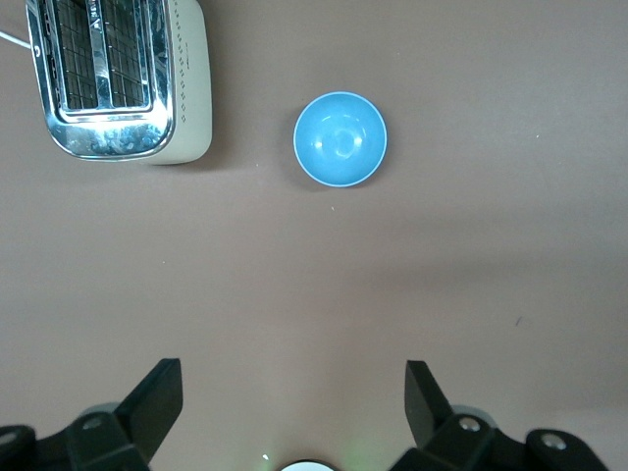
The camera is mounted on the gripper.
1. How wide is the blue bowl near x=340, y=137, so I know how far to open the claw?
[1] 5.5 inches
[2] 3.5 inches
1
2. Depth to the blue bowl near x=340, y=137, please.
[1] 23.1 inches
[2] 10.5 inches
1
